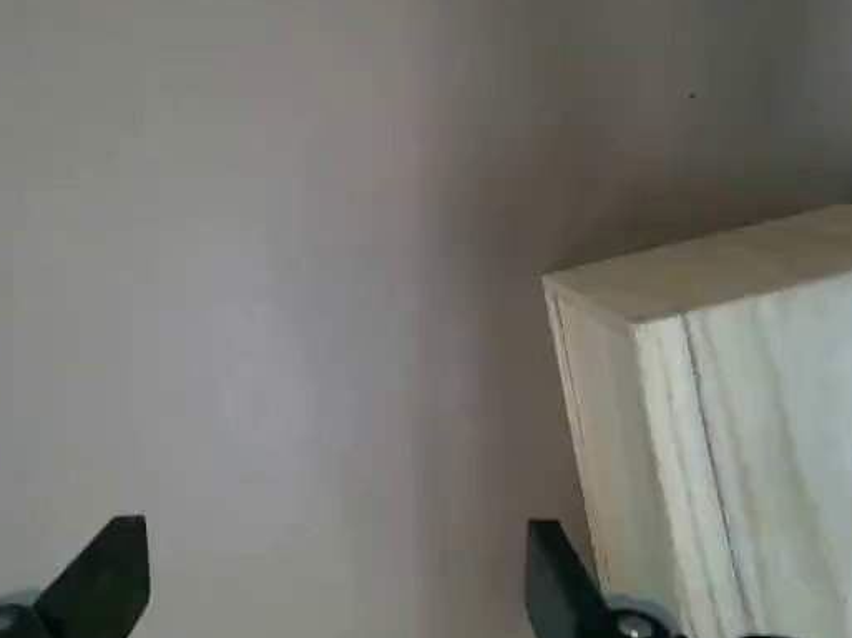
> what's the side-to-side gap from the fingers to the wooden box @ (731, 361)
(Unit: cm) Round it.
20 cm right.
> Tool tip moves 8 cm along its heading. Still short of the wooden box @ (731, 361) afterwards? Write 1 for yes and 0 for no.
1
